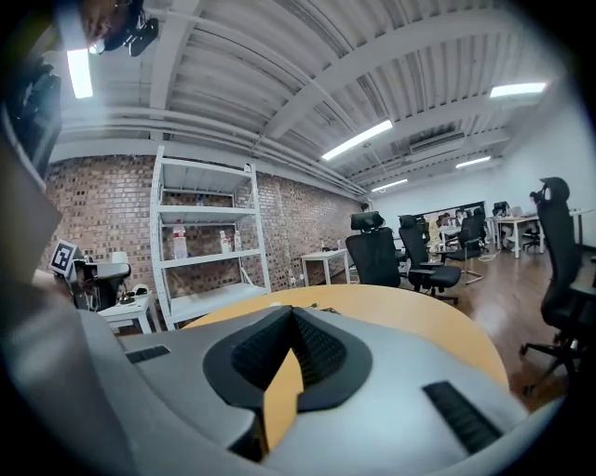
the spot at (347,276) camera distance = 2.54 m.
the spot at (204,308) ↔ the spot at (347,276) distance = 2.36 m.
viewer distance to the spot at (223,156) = 1.71 m.
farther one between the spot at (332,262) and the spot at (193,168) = The spot at (332,262).
